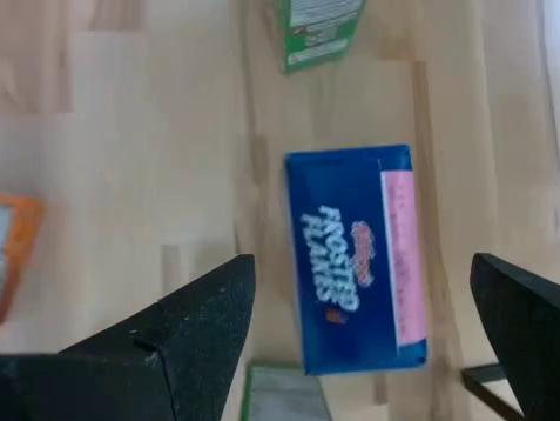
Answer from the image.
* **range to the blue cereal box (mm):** 116
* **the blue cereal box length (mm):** 69
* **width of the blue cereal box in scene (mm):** 39
